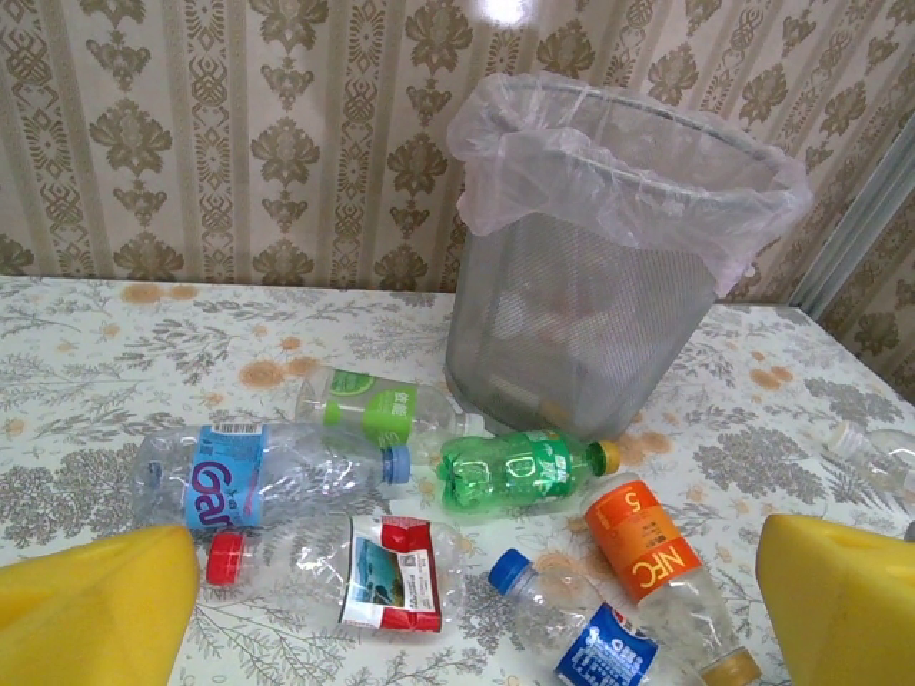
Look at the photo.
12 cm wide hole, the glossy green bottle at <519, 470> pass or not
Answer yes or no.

Yes

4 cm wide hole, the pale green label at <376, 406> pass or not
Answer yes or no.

No

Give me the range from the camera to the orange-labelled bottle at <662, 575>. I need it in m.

Around 0.395 m

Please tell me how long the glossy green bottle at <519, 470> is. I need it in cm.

Around 15.7 cm

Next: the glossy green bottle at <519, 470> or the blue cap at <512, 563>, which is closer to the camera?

The blue cap

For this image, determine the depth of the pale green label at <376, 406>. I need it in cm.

Around 46.2 cm

